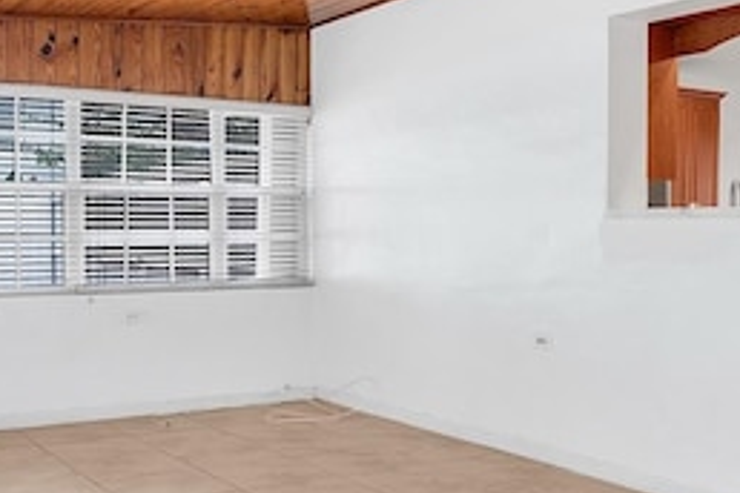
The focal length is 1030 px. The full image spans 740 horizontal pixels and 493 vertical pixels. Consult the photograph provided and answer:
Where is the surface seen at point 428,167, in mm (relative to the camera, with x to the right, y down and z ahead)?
(336, -439, 5885)

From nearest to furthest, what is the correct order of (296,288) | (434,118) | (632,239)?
(632,239)
(434,118)
(296,288)

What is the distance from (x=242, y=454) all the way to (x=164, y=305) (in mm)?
1574

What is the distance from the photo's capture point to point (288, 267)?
279 inches

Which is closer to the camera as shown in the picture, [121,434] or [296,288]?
[121,434]

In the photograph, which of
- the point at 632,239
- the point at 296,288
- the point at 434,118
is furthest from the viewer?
the point at 296,288

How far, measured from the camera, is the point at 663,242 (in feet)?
14.3

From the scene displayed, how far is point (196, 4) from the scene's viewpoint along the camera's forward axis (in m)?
6.01

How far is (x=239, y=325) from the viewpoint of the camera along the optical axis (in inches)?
266

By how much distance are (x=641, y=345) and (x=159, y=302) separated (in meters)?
3.23

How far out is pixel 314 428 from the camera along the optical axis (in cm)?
593

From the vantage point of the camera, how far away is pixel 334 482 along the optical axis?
464cm

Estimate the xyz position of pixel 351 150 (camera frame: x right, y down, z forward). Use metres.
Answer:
(-0.11, -0.60, 6.63)

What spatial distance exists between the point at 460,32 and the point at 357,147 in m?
1.24

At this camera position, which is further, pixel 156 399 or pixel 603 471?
pixel 156 399

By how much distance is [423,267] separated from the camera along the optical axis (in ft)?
19.4

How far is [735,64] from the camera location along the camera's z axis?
321 inches

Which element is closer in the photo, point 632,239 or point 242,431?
point 632,239

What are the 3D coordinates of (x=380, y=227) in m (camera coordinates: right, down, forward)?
(0.06, -0.11, 6.33)

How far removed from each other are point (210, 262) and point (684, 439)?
3.57 m

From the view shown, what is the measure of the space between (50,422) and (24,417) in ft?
0.50

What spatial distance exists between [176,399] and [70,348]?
0.74 meters

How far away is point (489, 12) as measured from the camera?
17.7 feet
